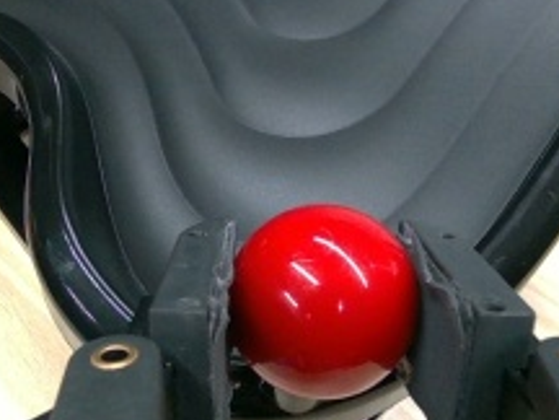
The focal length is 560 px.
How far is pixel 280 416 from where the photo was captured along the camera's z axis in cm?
10.4

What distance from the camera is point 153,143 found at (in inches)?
6.36

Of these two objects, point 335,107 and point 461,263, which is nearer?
point 461,263

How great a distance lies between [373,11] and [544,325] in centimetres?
17.8

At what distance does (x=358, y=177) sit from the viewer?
0.478ft

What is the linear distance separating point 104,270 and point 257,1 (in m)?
0.09

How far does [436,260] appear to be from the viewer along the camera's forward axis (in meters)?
0.09

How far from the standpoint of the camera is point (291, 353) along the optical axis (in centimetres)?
8.5

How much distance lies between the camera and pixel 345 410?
0.351 ft

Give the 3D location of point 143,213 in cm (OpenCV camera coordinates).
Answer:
(-3.6, 0.1, 15.0)

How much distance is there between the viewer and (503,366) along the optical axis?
0.07 metres

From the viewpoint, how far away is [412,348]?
91 mm

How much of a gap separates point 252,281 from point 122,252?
0.196 ft

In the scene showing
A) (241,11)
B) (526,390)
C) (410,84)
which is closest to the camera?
(526,390)

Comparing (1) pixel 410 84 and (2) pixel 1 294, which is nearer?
(1) pixel 410 84

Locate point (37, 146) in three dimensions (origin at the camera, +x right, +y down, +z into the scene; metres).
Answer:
(-0.063, -0.017, 0.146)

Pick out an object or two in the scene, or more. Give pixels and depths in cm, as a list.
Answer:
- red ball knob (324, 299): 8.4 cm

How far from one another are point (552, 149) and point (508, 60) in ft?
0.09
